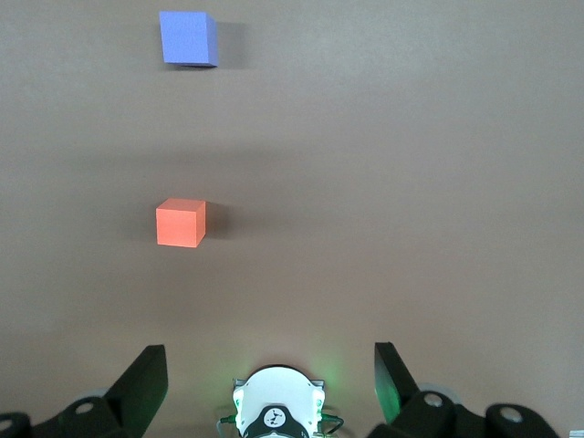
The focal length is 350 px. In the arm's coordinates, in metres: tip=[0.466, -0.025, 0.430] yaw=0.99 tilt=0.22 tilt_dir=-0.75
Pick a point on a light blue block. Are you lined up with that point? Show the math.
Light blue block: at (189, 32)
Where the gripper would land: (294, 168)
Error right in the picture ≈ -0.133 m
Error up in the picture ≈ 0.192 m
Picture right, in the arm's axes = (cos(yaw), sin(yaw)) = (cos(0.99), sin(0.99)) = (0.549, 0.836)
Picture up, in the arm's axes = (-sin(yaw), cos(yaw)) = (-0.836, 0.549)
Move = error right × picture right + error up × picture up = -0.133 × (0.549, 0.836) + 0.192 × (-0.836, 0.549) = (-0.234, -0.006) m
New position = tip + move = (0.466, -0.025) + (-0.234, -0.006) = (0.232, -0.031) m
Distance to move = √((-0.234)² + (-0.006)²) = 0.234 m
Lined up (within 0.02 m)? 0.234 ≥ 0.02, so no
